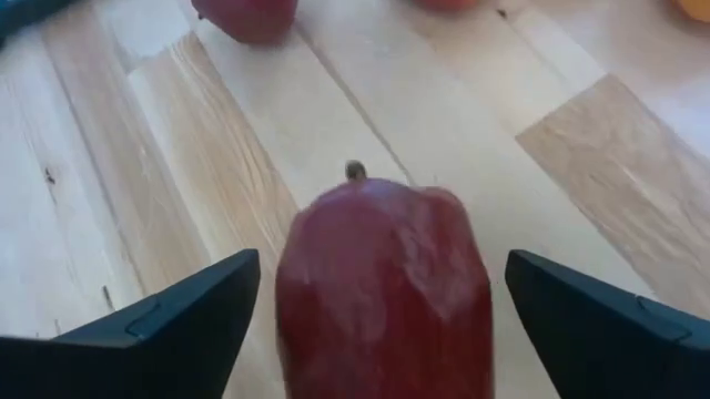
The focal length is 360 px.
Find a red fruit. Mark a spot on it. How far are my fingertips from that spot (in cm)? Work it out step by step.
Where the fingertips would meet: at (390, 266), depth ~ 11.0 cm
Red fruit: at (383, 286), depth ~ 9.1 cm
Forward = object depth - fingertip depth = 9.1 - 11.0 = -1.9 cm
Right of the fingertips ~ -0.4 cm
Down from the fingertips ~ 0.2 cm
Total distance = sqrt(forward**2 + right**2 + down**2) = sqrt((-1.9)**2 + (-0.4)**2 + 0.2**2) = 2.0 cm
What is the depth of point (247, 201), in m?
0.156
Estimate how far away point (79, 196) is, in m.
0.174
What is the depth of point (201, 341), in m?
0.073
